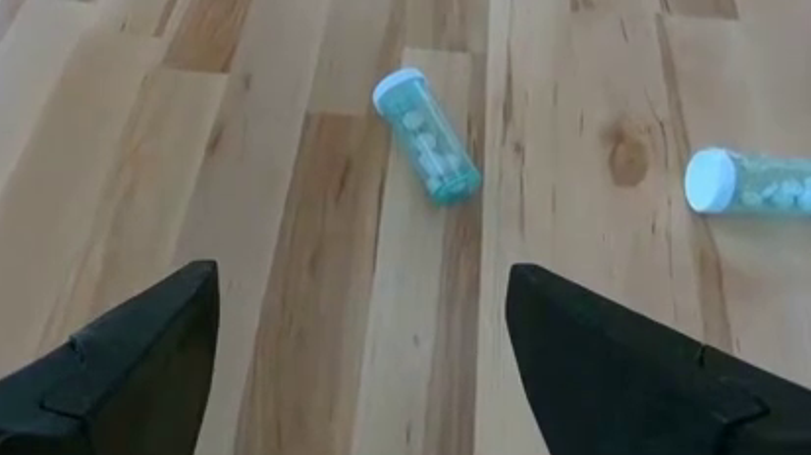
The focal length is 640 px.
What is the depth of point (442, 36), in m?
0.34
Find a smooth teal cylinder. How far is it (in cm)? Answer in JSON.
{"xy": [407, 106], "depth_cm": 29.6}
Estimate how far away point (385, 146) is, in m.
0.30
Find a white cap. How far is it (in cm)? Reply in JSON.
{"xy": [713, 169], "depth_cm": 26.6}
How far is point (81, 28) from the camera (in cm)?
35.5
